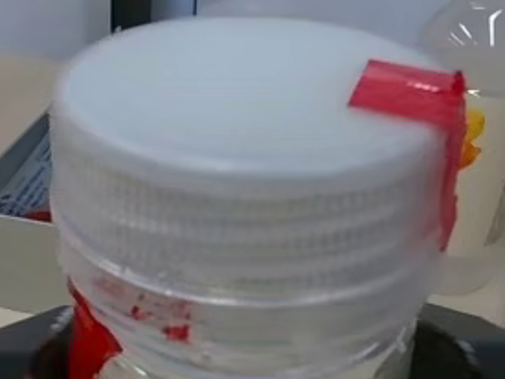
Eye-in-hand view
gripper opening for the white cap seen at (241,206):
38 mm.
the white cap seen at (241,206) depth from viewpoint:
62 mm.
